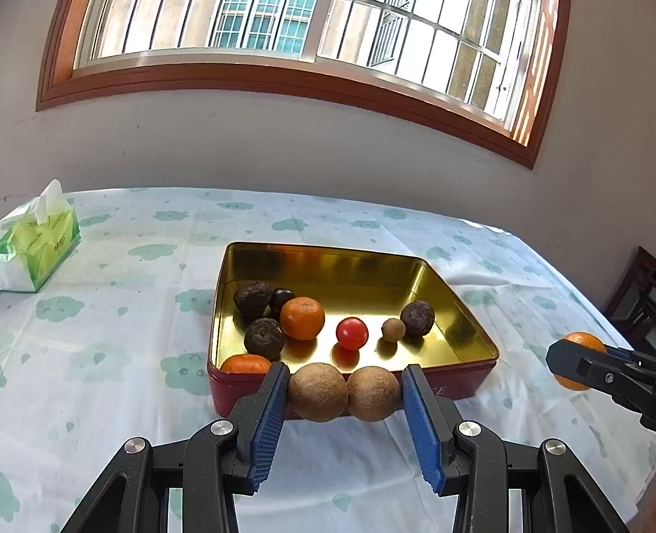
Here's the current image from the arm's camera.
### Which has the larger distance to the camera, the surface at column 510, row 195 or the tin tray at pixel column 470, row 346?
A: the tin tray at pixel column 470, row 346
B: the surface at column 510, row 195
B

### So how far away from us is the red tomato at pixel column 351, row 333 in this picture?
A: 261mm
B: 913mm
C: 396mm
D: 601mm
A

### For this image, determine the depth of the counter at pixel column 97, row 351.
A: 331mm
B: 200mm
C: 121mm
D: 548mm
B

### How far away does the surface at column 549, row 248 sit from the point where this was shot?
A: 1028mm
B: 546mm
A

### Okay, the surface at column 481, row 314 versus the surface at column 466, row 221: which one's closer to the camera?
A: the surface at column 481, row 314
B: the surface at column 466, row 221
A

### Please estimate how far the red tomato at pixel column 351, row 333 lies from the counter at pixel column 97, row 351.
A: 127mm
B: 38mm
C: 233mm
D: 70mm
C

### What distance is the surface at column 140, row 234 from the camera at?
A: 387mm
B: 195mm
A

